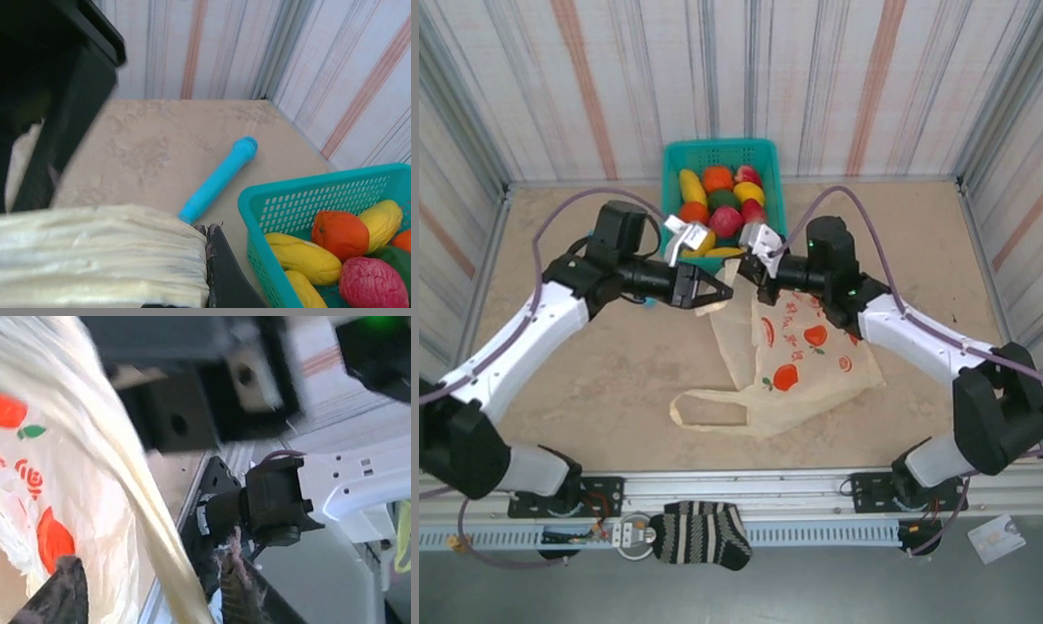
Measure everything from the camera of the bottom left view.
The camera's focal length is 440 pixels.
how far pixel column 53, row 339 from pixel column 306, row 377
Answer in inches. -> Roughly 28.2 in in a straight line.
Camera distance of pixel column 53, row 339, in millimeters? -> Pixel column 53, row 339 sits about 78 mm away.
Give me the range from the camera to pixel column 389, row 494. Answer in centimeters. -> 44.0 cm from the camera.
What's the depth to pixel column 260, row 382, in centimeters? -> I'd say 11.8 cm.
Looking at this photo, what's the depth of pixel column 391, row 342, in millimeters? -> Roughly 188 mm from the viewpoint.
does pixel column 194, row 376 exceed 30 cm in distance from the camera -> no
